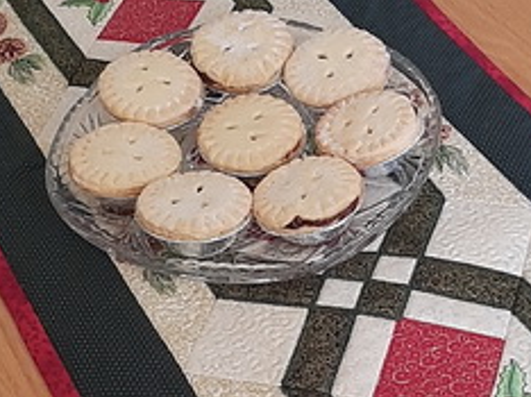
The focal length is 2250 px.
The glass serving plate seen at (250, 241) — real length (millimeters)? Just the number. 240
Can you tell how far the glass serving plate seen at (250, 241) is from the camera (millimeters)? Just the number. 1413
